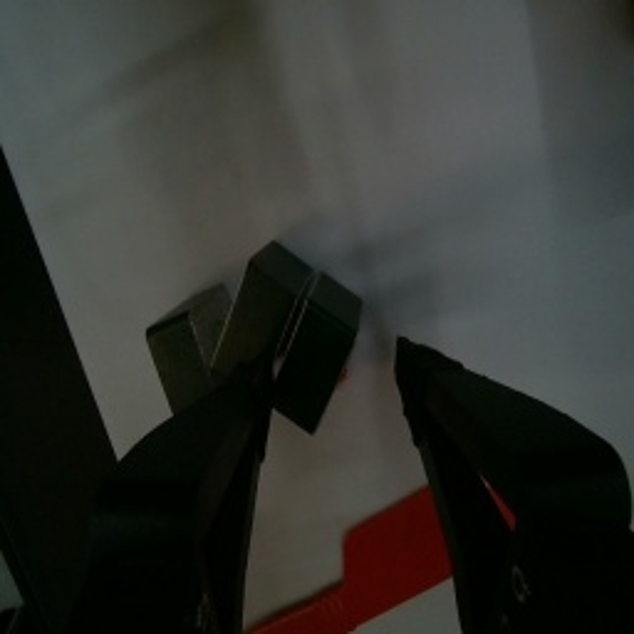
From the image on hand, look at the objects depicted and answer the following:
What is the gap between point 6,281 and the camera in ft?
0.620

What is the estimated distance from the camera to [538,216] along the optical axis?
148 mm

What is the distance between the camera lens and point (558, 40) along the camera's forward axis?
13.4cm

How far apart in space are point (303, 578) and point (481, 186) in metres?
0.169

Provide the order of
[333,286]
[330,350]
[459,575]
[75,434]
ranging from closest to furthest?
1. [459,575]
2. [330,350]
3. [333,286]
4. [75,434]

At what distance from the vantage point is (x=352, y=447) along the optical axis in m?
0.183

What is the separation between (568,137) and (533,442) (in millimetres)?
105

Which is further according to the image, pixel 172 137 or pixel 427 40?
pixel 172 137

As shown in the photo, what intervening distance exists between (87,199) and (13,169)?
3.7 centimetres

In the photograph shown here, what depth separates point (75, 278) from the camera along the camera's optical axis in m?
0.183

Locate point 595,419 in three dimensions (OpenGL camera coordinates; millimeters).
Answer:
(118, -33, -164)

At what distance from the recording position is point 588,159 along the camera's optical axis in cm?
14.2

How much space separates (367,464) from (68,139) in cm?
17.3

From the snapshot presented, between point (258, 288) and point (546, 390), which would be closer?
point (258, 288)

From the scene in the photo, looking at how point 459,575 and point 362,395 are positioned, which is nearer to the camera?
point 459,575

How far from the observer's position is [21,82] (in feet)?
0.541

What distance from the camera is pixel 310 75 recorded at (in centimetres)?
14.8

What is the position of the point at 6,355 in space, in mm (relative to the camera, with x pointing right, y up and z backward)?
(-164, -15, -200)

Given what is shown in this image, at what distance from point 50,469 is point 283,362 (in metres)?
0.166

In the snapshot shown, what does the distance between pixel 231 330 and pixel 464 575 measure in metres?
0.093

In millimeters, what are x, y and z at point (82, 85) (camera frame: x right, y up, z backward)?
(-99, 73, -161)

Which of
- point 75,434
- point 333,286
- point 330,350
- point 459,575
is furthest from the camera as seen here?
point 75,434

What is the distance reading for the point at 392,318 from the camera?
0.544ft
